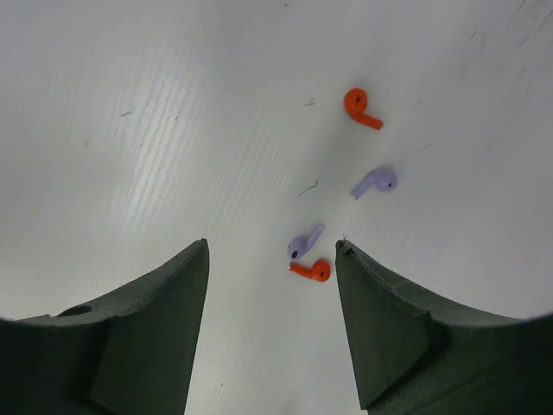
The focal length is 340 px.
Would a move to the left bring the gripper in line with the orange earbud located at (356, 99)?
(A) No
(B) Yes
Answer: (A) No
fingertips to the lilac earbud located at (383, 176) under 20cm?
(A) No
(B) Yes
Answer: (B) Yes
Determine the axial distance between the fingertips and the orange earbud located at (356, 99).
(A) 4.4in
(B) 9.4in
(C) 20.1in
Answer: (A) 4.4in
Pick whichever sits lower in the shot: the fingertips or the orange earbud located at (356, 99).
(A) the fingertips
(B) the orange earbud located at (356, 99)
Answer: (A) the fingertips
